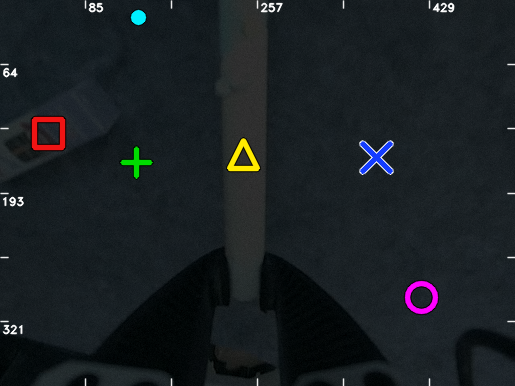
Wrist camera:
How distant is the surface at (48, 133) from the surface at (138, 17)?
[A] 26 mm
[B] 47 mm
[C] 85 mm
[B]

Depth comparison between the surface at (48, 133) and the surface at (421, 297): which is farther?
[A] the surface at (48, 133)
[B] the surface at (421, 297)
[B]

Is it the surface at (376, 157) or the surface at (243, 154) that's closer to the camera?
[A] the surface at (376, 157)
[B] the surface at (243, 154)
[B]

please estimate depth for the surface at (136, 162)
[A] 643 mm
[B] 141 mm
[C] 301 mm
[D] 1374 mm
[B]

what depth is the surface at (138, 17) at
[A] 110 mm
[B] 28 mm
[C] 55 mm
[A]

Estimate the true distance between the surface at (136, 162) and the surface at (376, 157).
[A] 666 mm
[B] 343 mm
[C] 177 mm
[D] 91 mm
[D]

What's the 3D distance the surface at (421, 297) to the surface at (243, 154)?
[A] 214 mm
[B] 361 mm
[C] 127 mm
[C]

